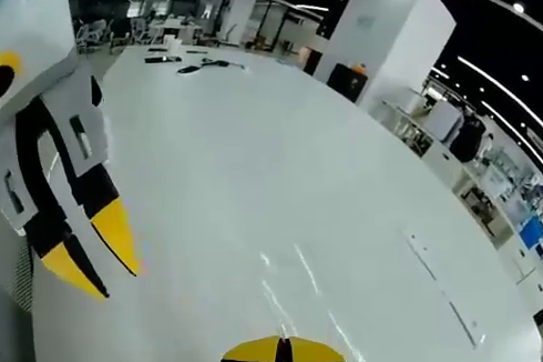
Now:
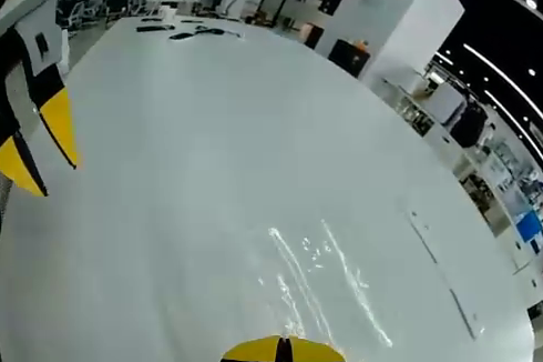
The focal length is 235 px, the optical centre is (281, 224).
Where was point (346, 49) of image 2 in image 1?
[344, 73]
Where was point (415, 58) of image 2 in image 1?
[411, 76]
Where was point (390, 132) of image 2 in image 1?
[389, 157]
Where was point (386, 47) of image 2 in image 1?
[383, 68]
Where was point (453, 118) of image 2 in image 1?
[452, 133]
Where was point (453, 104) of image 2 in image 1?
[451, 120]
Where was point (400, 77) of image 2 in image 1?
[398, 97]
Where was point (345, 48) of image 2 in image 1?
[343, 72]
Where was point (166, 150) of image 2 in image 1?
[184, 187]
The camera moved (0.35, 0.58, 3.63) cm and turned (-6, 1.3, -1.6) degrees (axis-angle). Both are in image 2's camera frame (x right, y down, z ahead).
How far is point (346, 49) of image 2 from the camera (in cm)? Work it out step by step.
Same point in image 1: (344, 73)
Lens distortion: too large to triangulate
Estimated depth ~ 192.0 cm
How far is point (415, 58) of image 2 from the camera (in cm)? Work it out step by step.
Same point in image 1: (411, 76)
Lens distortion: too large to triangulate
Estimated depth ~ 199.3 cm
